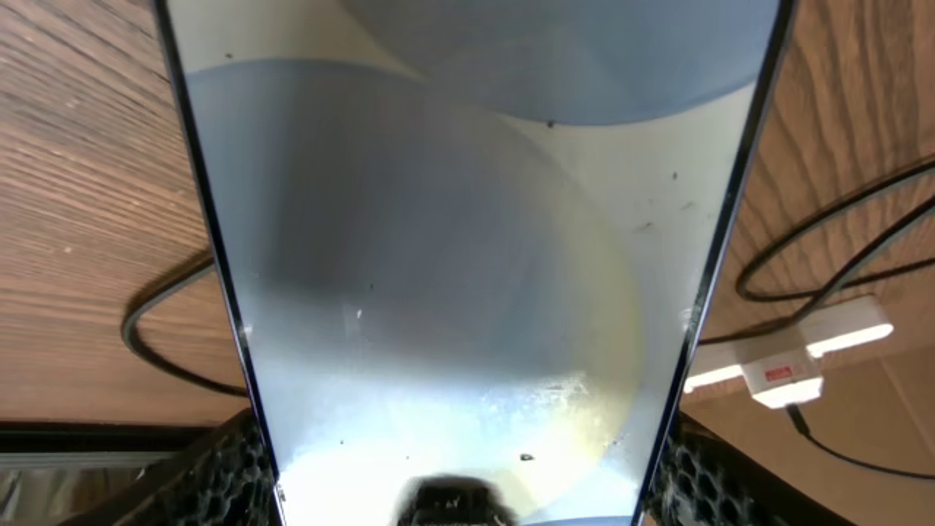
the phone vert. offset from the gripper axis, wrist cam (cm; positive means down): -5.7
estimated depth of the phone (cm): 6.5
